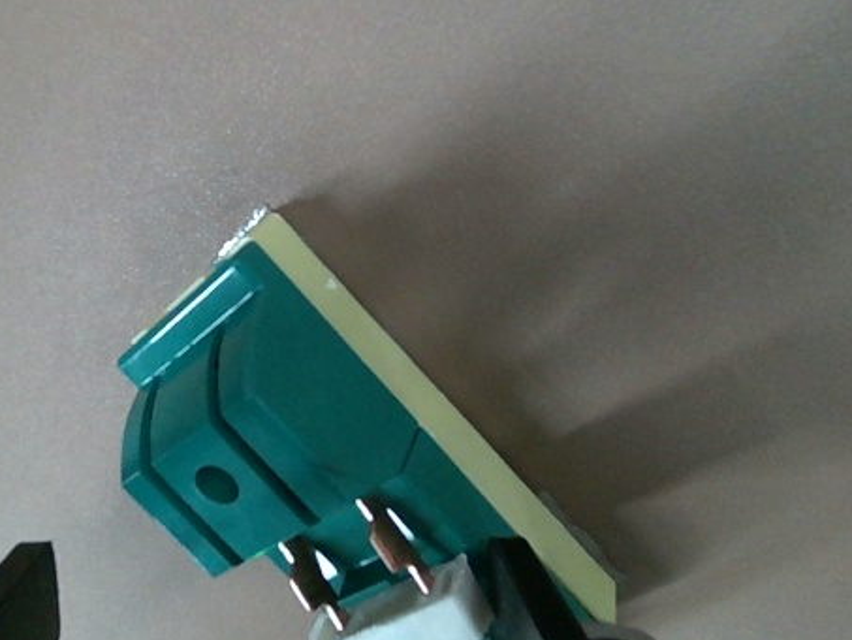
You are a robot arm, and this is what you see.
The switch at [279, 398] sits 2.2 in from the gripper's fingertips.
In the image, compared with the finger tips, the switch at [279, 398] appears higher.
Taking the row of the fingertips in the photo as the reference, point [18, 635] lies below it.
